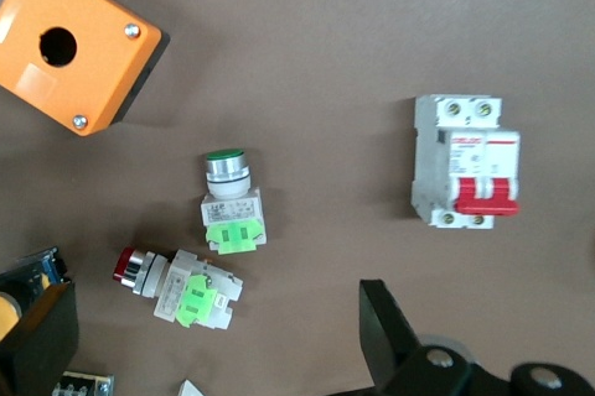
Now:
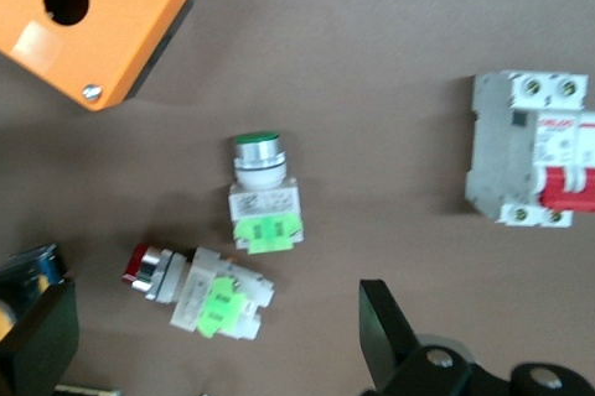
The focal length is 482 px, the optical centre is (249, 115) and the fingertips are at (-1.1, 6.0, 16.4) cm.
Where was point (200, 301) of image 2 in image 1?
[178, 295]
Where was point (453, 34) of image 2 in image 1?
[395, 61]
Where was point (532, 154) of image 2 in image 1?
[448, 167]
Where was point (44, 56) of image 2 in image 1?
[40, 92]
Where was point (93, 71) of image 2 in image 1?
[81, 103]
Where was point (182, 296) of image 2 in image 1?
[163, 291]
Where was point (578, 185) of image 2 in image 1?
[487, 192]
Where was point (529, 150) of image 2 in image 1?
[447, 163]
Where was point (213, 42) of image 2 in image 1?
[188, 72]
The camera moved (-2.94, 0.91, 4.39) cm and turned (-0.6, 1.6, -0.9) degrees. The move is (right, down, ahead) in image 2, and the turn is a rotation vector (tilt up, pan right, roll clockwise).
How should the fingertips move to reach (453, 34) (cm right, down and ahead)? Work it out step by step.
Same point in image 1: (395, 61)
Lens distortion: small
Without the rotation = (395, 61) rotated by (0.6, -1.6, 0.9) degrees = (381, 59)
Disparity in x = 381 - 453 = -72 px
Pixels from centre = 381 - 249 = 132 px
Depth = (focal length * move right - pixels from centre * move ahead) / disparity = (482 * (-2.94) - 132 * 4.39) / (-72) = (-1417.08 - 579.48) / (-72) = -1996.56 / (-72) = 27.7 cm
Right of the camera = (x - centre x) * depth / focal length = (453 - 249) * 27.7 / 482 = 11.7 cm
Down from the camera = (y - centre y) * depth / focal length = (34 - 115) * 27.7 / 482 = -4.7 cm
Offset = (right, down, depth) - fingertips = (11.7, -4.7, 27.7) - (-1.1, 6.0, 16.4) = (12.8, -10.7, 11.3) cm
Between the fingers? no
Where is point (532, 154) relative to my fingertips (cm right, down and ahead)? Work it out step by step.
Same point in image 1: (448, 167)
Lens distortion: small
Without the rotation = (448, 167) rotated by (0.6, -1.6, 0.9) degrees = (431, 164)
Disparity in x = 431 - 532 = -101 px
Pixels from centre = 431 - 249 = 182 px
Depth = (focal length * move right - pixels from centre * move ahead) / disparity = (482 * (-2.94) - 182 * 4.39) / (-101) = (-1417.08 - 798.98) / (-101) = -2216.06 / (-101) = 21.9 cm
Right of the camera: about 13.0 cm
Down from the camera: about 1.8 cm
Offset = (right, down, depth) - fingertips = (13.0, 1.8, 21.9) - (-1.1, 6.0, 16.4) = (14.1, -4.2, 5.5) cm
Between the fingers? no
